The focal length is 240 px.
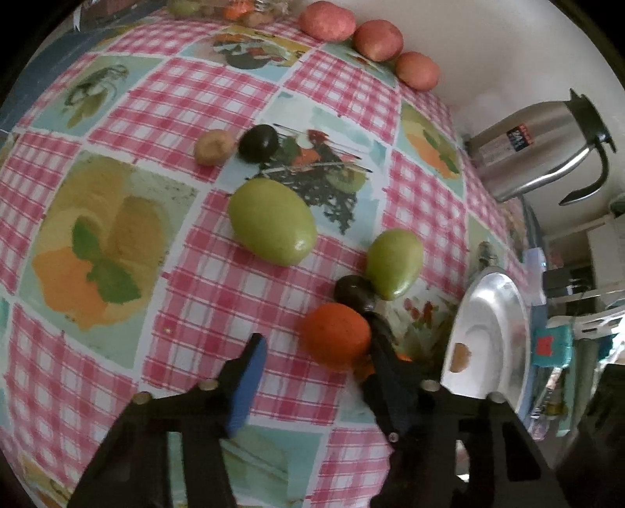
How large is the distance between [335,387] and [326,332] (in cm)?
5.4

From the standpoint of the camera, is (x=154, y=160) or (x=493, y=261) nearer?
(x=154, y=160)

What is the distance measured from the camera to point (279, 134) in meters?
0.162

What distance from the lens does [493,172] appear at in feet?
0.908

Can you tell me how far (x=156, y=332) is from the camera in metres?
0.108

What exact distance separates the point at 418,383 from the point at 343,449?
0.107m

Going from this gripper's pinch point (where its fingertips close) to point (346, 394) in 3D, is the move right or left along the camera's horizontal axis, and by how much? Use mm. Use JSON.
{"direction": "right", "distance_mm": 21}

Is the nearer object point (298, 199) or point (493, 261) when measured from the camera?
point (298, 199)

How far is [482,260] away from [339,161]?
0.701 ft

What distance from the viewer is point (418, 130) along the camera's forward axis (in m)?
0.239

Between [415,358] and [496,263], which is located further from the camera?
[496,263]

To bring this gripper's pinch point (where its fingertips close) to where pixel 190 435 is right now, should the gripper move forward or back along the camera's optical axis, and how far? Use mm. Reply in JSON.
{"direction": "back", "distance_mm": 80}

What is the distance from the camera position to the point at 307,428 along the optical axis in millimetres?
133

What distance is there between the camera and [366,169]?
189mm

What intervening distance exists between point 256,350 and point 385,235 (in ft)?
0.343

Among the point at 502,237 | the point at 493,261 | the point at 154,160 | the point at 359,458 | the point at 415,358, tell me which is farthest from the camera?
the point at 502,237

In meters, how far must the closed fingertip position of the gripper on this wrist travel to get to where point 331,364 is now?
0.018

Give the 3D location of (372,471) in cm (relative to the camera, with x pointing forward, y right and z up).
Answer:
(14.4, 4.6, -16.0)

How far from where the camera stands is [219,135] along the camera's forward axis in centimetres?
12.0

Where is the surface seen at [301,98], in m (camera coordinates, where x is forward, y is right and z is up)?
(0.176, -0.014, 0.162)

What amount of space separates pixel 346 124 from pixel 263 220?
0.484 feet

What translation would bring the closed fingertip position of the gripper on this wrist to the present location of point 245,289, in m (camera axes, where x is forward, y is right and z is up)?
(0.004, -0.041, 0.027)

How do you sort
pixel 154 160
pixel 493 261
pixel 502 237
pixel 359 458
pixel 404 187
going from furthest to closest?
1. pixel 502 237
2. pixel 493 261
3. pixel 404 187
4. pixel 359 458
5. pixel 154 160

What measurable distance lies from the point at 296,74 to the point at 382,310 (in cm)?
23.7

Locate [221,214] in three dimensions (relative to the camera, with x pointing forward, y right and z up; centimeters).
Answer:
(13.6, -5.8, 3.7)

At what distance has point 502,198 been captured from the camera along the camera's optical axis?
30.6 cm

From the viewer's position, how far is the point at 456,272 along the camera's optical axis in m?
0.218
